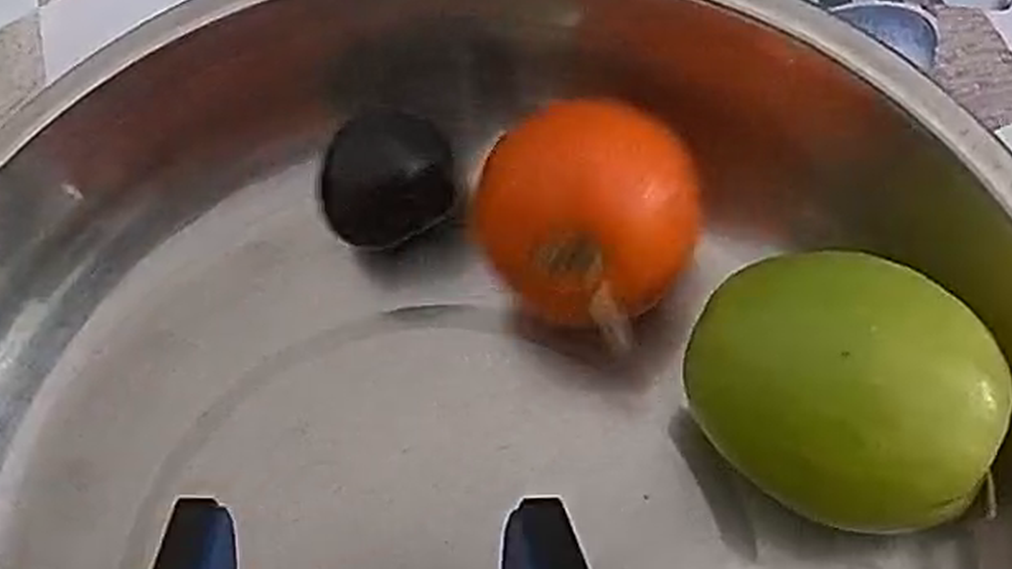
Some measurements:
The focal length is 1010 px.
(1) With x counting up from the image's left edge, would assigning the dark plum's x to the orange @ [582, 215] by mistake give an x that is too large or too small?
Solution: Too small
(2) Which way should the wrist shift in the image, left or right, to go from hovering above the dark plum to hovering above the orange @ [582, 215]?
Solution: Right
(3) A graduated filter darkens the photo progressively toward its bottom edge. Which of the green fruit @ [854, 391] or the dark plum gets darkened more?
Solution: The green fruit
